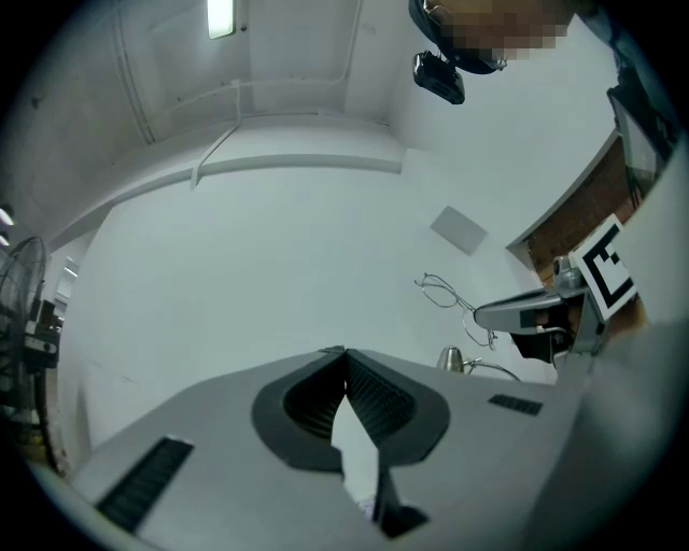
The spot at pixel <350, 129> and the spot at pixel <294, 273> differ in depth, and the closer of them is the spot at pixel <294, 273>.
The spot at pixel <473, 358> and the spot at pixel <243, 157> differ in depth, and the closer of them is the spot at pixel <473, 358>.
The spot at pixel <261, 265> and the spot at pixel <294, 126> differ in depth, and the closer of them is the spot at pixel <261, 265>.
From the viewpoint of this photo, the spot at pixel <317, 302> is 18 inches away.
The segment joining the spot at pixel <243, 157> and the spot at pixel <473, 358> has a length of 55 inches.
